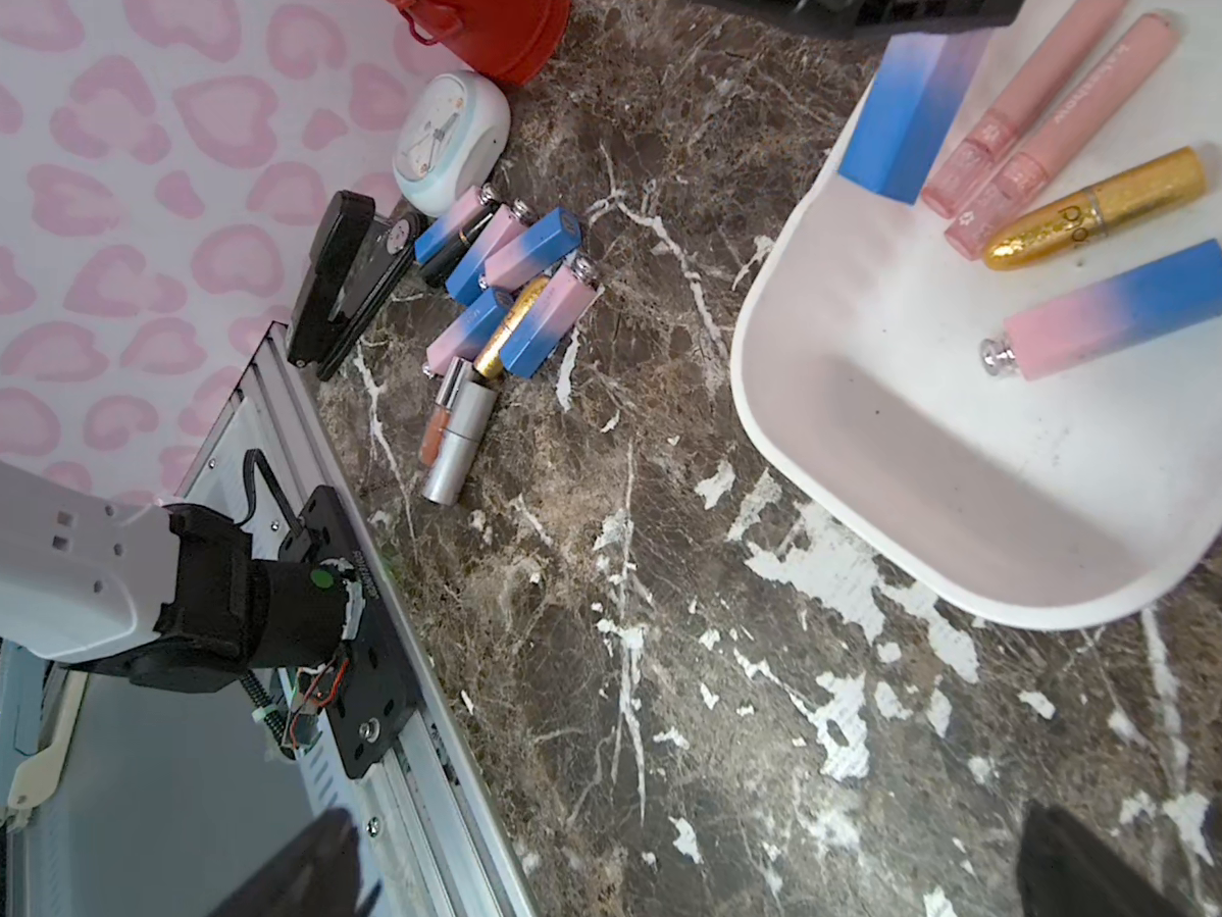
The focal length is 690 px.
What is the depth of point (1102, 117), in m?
0.266
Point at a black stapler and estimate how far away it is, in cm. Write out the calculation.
Position in the image: (358, 256)
Edges: (310, 365), (377, 216)
Apparent span = √((377 - 310)² + (365 - 216)²) = 163 px
True span ≈ 13.1 cm
Distance from the camera = focal length · true span / apparent span = 690 · 13.1 / 163 = 55.5 cm
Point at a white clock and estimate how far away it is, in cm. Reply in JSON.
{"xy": [460, 120], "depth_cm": 50.0}
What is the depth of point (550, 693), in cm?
36.7
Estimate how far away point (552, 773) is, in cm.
35.3
